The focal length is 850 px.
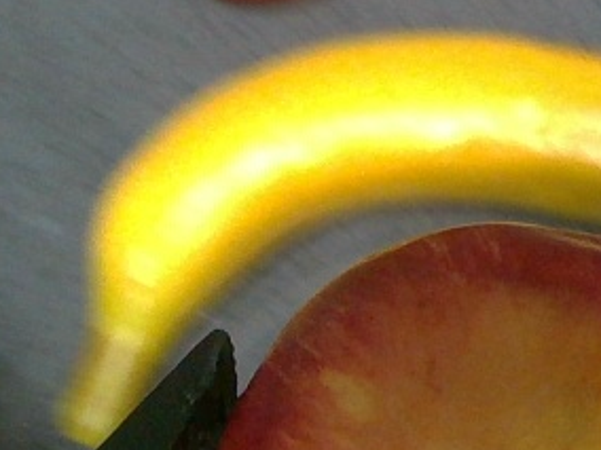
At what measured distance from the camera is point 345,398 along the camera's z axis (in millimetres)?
73

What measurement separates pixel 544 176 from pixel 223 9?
11.7 centimetres

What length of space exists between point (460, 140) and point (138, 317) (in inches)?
3.18

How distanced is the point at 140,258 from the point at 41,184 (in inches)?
2.34

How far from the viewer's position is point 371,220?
0.22m

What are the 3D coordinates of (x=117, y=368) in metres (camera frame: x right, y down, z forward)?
(-0.039, 0.031, 0.191)

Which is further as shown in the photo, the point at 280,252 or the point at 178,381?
the point at 280,252

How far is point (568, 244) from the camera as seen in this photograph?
79 millimetres

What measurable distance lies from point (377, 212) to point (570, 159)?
0.181 ft

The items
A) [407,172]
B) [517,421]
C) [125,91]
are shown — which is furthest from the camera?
[125,91]

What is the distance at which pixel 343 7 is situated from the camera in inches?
9.69

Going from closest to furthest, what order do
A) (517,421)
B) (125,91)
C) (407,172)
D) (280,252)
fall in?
1. (517,421)
2. (407,172)
3. (280,252)
4. (125,91)

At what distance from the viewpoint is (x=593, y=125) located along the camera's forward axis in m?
0.18

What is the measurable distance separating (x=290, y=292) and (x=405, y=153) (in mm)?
49

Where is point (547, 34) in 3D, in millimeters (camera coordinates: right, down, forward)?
(69, -54, 229)

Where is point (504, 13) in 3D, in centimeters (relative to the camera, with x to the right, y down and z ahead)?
(5.9, -6.1, 23.5)

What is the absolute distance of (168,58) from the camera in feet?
0.82

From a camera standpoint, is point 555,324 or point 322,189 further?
point 322,189

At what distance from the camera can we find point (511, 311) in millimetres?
73

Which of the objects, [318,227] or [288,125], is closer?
[288,125]

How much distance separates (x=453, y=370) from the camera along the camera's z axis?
7.2 centimetres

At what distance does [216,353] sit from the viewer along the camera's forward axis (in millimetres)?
92
